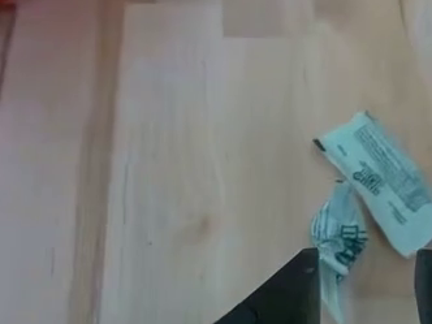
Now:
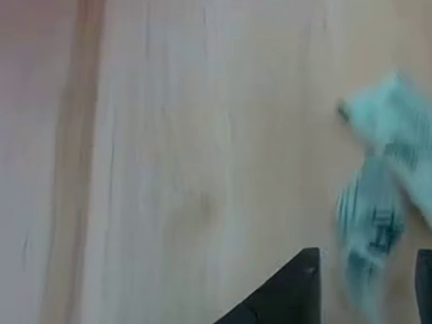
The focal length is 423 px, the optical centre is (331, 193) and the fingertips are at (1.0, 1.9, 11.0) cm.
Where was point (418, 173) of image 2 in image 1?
[380, 195]
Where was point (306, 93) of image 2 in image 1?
[289, 129]
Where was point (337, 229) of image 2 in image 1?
[312, 241]
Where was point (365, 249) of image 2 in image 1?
[334, 259]
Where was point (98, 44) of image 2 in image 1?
[115, 84]
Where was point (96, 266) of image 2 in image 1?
[113, 276]
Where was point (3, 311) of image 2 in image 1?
[34, 315]
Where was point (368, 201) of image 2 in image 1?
[338, 217]
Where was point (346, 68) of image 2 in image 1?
[323, 107]
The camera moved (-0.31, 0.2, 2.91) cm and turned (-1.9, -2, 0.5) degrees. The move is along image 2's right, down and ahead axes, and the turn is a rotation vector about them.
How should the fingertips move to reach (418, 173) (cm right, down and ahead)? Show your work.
Same point in image 1: (380, 195)
Lens distortion: small
Without the rotation = (380, 195) rotated by (1.9, 2, -0.5) degrees = (395, 180)
Parallax in x = 395 − 418 = -23 px
Pixels from centre = 395 − 331 = 64 px
Depth = (focal length × move right − pixels from centre × move ahead) ÷ parallax = (423 × (-0.31) − 64 × 2.91) ÷ (-23) = (-131.13 − 186.24) ÷ (-23) = -317.37 ÷ (-23) = 13.8 cm
Right of the camera = (x − centre x) × depth ÷ focal length = (418 − 331) × 13.8 ÷ 423 = 2.8 cm
Down from the camera = (y − centre y) × depth ÷ focal length = (173 − 193) × 13.8 ÷ 423 = -0.7 cm
From the fingertips = (right, down, depth) − fingertips = (2.8, -0.7, 13.8) − (1.0, 1.9, 11.0) = (1.8, -2.6, 2.8) cm
If I closed now, would that point be between the fingertips? no
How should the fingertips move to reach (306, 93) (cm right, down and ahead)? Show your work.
Same point in image 1: (289, 129)
Lens distortion: small
Without the rotation = (289, 129) rotated by (1.9, 2, -0.5) degrees = (303, 115)
Parallax in y = 115 − 93 = 22 px
Pixels from centre = 115 − 193 = -78 px
Depth = (focal length × move down − pixels from centre × move ahead) ÷ parallax = (423 × 0.2 − (-78) × 2.91) ÷ 22 = (84.6 − (-226.98)) ÷ 22 = 311.58 ÷ 22 = 14.2 cm
Right of the camera = (x − centre x) × depth ÷ focal length = (306 − 331) × 14.2 ÷ 423 = -0.8 cm
Down from the camera = (y − centre y) × depth ÷ focal length = (93 − 193) × 14.2 ÷ 423 = -3.4 cm
From the fingertips = (right, down, depth) − fingertips = (-0.8, -3.4, 14.2) − (1.0, 1.9, 11.0) = (-1.8, -5.3, 3.2) cm
If I closed now, would that point be between the fingertips? no
